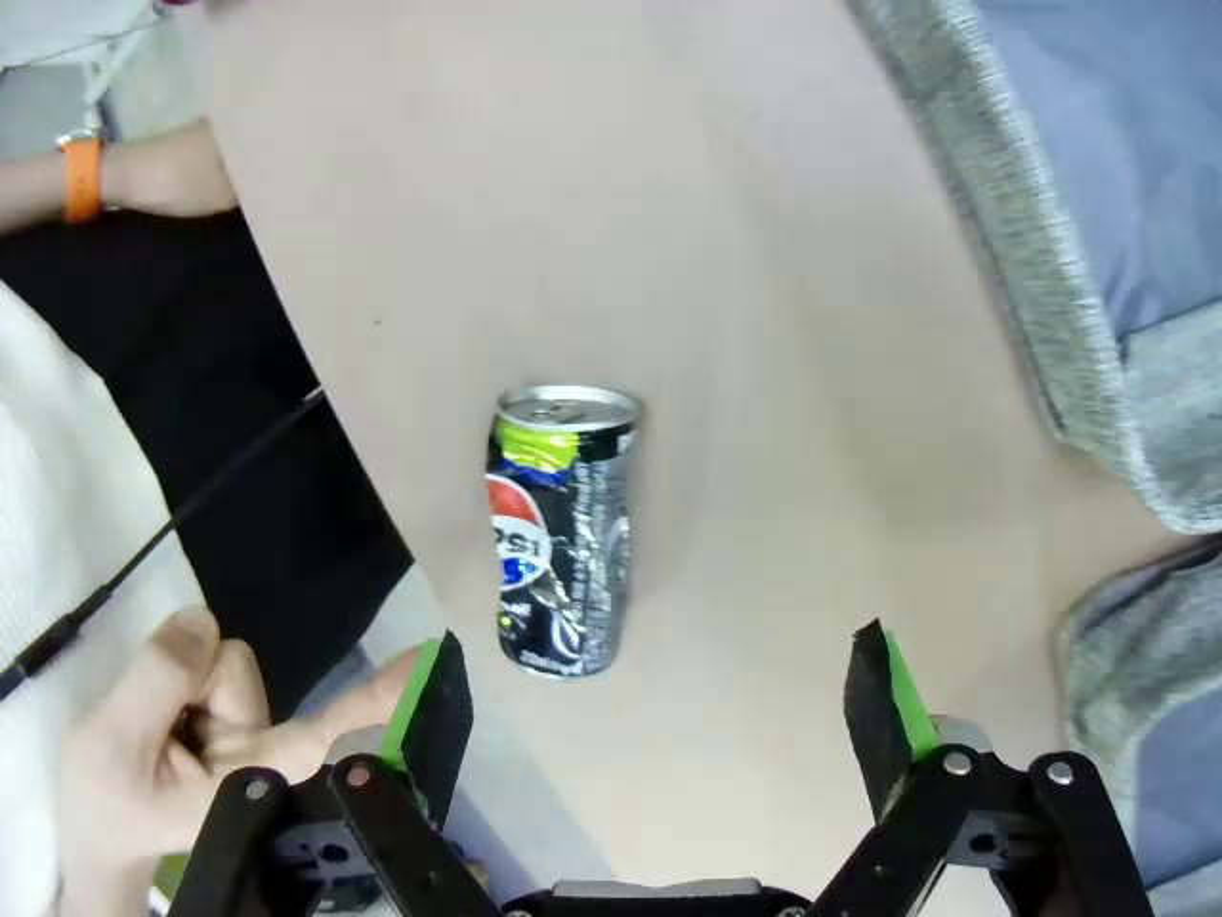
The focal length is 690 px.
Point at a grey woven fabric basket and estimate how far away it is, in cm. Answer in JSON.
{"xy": [1066, 113], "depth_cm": 17.8}
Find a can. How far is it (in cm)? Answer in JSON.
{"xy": [562, 438], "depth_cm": 22.7}
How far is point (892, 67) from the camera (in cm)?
19.7
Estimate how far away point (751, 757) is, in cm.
31.5
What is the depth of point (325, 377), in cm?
30.5
